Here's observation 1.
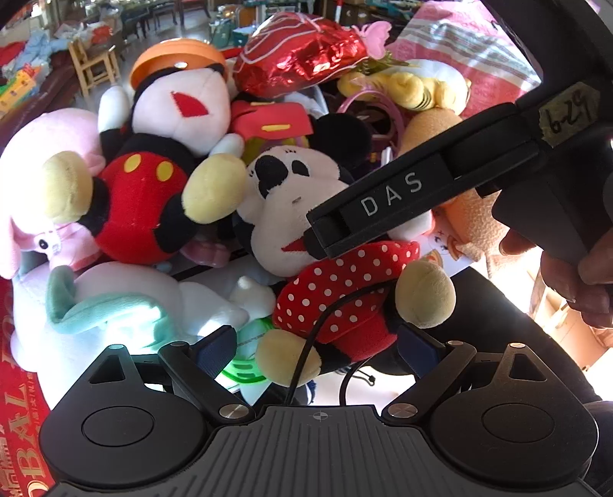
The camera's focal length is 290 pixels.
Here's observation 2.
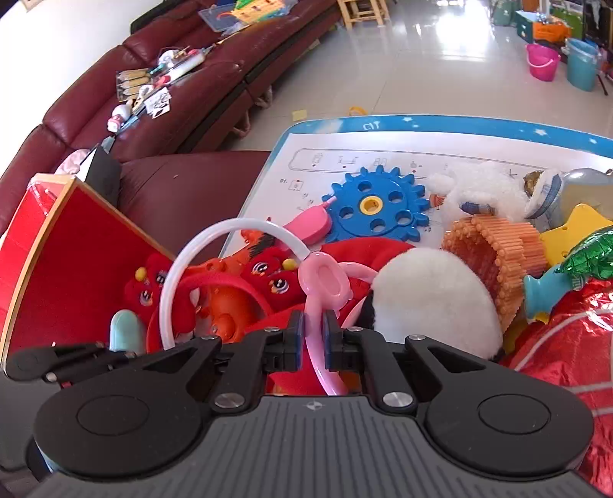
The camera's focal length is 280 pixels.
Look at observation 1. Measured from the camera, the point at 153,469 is 4 cm away.
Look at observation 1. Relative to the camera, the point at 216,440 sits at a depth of 5 cm.
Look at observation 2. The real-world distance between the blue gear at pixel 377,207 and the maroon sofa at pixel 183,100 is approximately 113 cm.
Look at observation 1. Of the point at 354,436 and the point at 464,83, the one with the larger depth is the point at 464,83.
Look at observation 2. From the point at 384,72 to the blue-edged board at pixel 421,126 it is 128 cm.
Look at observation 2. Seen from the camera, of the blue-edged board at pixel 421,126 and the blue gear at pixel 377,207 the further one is the blue-edged board.
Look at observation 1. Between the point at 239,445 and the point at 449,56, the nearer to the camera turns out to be the point at 239,445.
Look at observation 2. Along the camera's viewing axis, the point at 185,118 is 102 cm out.
